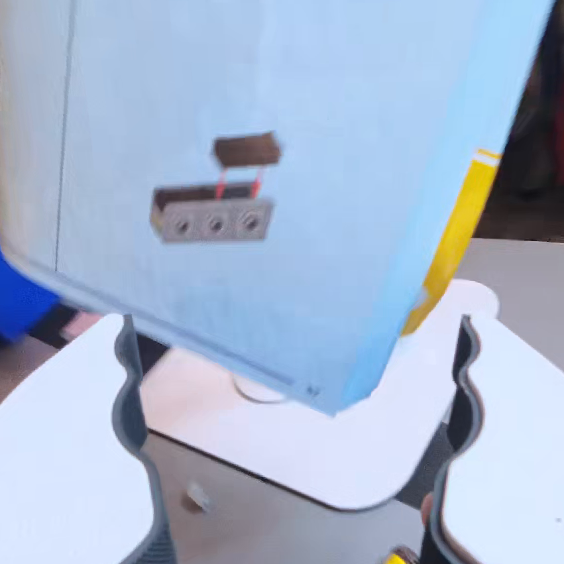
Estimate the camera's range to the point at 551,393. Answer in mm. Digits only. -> 94
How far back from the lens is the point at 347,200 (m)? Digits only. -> 0.126
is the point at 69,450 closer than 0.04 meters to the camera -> no
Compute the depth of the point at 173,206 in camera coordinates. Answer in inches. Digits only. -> 5.7
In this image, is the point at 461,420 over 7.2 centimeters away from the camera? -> yes
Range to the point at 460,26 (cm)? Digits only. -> 10.9
